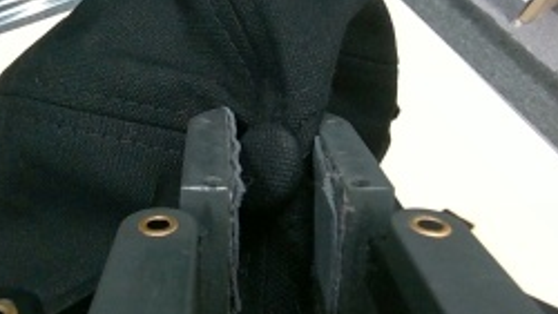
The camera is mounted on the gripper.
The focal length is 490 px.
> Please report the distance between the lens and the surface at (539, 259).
18.1 inches.
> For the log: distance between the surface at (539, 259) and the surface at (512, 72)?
43.3 inches.
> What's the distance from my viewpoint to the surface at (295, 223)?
4.0 inches.
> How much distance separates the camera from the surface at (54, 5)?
49.6 inches.
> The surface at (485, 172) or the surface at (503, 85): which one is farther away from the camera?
The surface at (503, 85).
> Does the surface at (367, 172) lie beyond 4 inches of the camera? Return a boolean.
False
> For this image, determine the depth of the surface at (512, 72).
55.9 inches.
